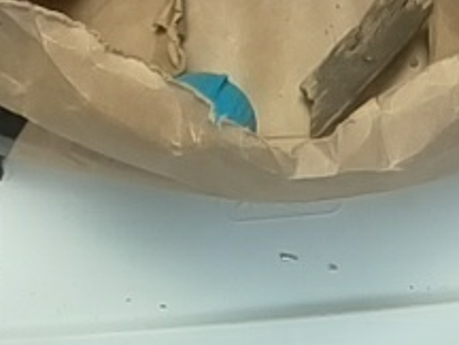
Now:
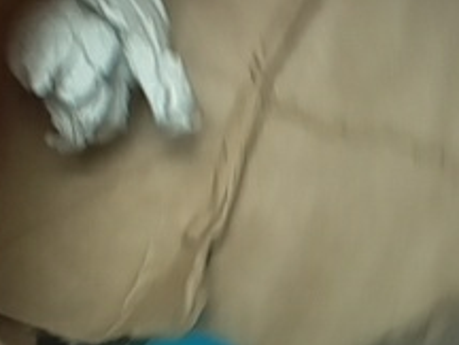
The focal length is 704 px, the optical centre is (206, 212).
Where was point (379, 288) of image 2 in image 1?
[315, 27]
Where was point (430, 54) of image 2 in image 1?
out of view
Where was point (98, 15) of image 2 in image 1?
out of view
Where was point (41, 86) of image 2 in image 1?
out of view
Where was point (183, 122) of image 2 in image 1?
out of view
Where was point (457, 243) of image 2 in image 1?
out of view
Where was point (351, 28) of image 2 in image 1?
out of view
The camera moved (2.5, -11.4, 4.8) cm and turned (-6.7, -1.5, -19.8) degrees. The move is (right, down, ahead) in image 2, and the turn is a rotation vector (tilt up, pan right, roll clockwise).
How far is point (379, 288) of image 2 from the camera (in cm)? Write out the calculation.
In image 1: (315, 27)
Lens distortion: small
Without the rotation = (315, 27) rotated by (6.7, 1.5, 19.8) degrees = (411, -10)
Disparity in y = -10 - 288 = -298 px
Pixels from centre = -10 - 212 = -222 px
Depth = (focal length · move down - pixels from centre · move ahead) / disparity = (704 · (-11.4) - (-222) · 4.8) / (-298) = (-8025.6 - (-1065.6)) / (-298) = -6960 / (-298) = 23.4 cm
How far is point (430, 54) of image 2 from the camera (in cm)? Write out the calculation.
In image 1: out of view, so can't triangulate
Estimated depth ≈ 22.9 cm
